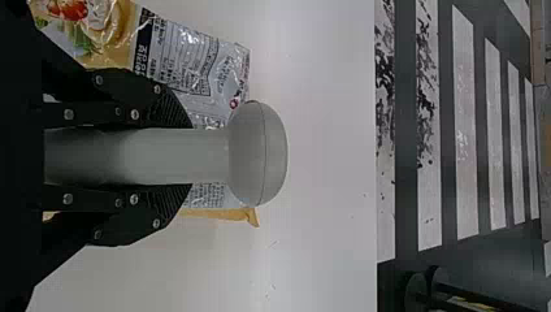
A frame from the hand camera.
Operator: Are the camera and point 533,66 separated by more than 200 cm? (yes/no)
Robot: yes
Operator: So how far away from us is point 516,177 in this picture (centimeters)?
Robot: 384 cm or so.
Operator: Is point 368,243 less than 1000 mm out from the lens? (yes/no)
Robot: yes
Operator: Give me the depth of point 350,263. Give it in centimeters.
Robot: That's 42 cm.
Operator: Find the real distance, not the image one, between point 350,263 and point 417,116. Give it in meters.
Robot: Straight line: 2.03 m.
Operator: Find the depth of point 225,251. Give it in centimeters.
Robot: About 30 cm.
